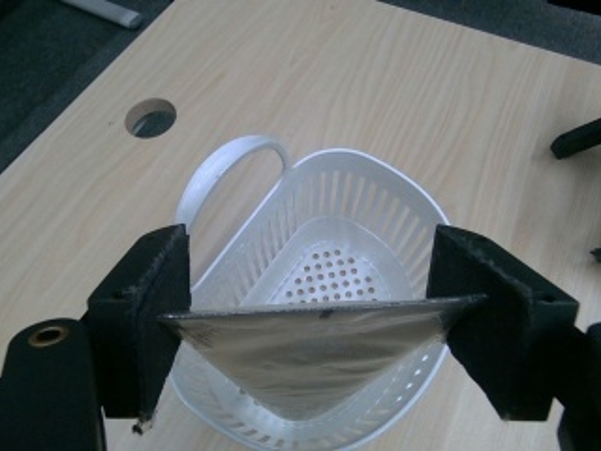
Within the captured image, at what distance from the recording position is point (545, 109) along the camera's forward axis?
0.383 meters

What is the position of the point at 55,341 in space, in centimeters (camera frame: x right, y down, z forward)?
(-4.0, 1.9, 6.3)

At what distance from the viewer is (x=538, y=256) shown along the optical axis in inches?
12.52

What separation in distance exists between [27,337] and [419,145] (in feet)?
1.143

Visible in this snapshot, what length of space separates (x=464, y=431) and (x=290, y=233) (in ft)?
0.548

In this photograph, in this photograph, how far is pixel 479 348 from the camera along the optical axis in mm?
83

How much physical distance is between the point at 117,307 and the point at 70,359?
11 millimetres

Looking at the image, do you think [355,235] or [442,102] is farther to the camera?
[442,102]

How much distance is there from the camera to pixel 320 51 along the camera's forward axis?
1.369 feet

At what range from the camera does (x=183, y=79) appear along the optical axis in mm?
401

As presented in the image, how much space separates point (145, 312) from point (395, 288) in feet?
0.792

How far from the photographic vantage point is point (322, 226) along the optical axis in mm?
302

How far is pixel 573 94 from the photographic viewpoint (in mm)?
391

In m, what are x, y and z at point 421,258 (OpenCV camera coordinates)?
(0.072, 0.020, 0.249)

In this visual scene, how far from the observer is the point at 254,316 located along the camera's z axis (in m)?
0.071

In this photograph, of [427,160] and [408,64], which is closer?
[427,160]

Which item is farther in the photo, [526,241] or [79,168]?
[79,168]
